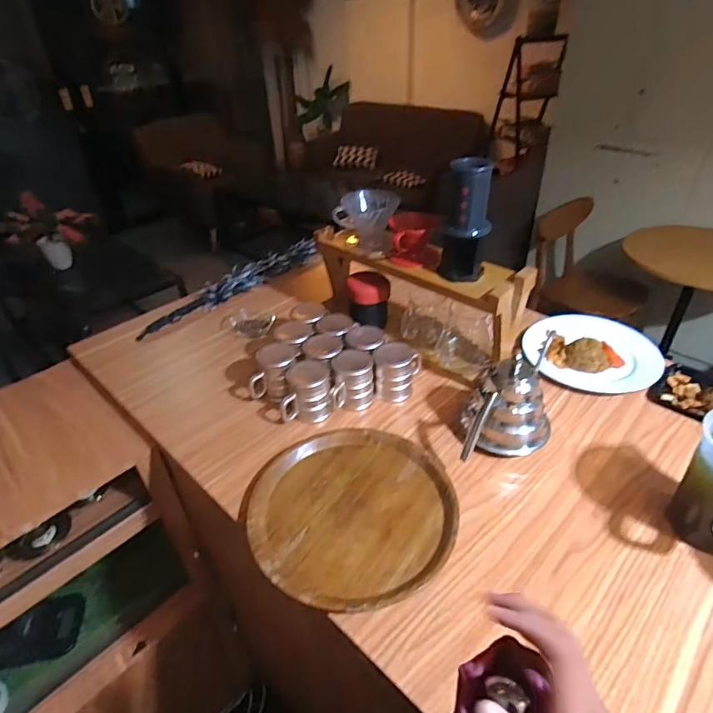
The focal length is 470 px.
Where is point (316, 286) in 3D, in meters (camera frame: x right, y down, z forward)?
(-0.103, -0.183, 1.231)

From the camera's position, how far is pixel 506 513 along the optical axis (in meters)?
0.68

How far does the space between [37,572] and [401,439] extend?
2.315 feet

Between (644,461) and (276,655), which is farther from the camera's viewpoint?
(276,655)

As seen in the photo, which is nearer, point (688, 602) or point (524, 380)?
point (688, 602)

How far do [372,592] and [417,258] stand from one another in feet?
1.89

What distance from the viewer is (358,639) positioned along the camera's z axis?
544 millimetres

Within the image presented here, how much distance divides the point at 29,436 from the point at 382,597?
716mm

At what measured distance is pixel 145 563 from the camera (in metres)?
1.14

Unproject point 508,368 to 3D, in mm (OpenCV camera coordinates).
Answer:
(233, 18, 724)

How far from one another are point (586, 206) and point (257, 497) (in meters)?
2.28

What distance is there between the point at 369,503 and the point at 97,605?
0.78 m

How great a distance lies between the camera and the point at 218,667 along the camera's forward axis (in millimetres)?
1249

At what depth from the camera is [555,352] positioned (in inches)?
37.02

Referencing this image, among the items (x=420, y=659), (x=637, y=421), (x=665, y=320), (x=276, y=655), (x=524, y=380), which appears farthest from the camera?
(x=665, y=320)

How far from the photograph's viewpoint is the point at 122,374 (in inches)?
37.58

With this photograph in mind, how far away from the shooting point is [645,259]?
202.2 centimetres

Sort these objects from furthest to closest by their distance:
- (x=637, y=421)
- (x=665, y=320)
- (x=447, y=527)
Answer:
(x=665, y=320)
(x=637, y=421)
(x=447, y=527)

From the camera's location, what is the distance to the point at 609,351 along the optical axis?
915 millimetres

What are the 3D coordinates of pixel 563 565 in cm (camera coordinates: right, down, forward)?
(26.6, 26.8, 60.8)

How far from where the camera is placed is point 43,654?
953mm

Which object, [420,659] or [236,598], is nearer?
[420,659]

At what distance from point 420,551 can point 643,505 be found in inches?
12.98
